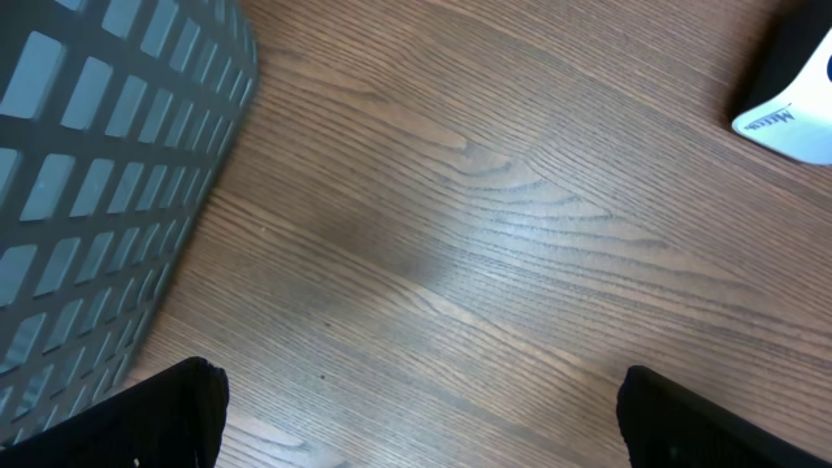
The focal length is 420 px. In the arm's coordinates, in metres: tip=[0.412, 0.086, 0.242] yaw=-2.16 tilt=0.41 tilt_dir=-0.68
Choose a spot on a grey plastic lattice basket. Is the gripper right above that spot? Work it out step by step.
Grey plastic lattice basket: pixel (128, 72)
Going straight down, the gripper lands at: (405, 261)
Error right in the picture ~ -0.112 m
Error up in the picture ~ 0.094 m
Picture right, in the arm's axes = (cos(yaw), sin(yaw)) = (cos(-2.16), sin(-2.16)) = (-0.556, -0.831)
Picture up, in the arm's axes = (-sin(yaw), cos(yaw)) = (0.831, -0.556)
Move = error right * picture right + error up * picture up = -0.112 * (-0.556, -0.831) + 0.094 * (0.831, -0.556) = (0.140, 0.041) m
Target = tip + move = (0.412, 0.086) + (0.140, 0.041) = (0.552, 0.127) m
Distance to move = sqrt(0.140**2 + 0.041**2) = 0.146 m
Lined up (within 0.02 m)? 0.146 >= 0.02, so no
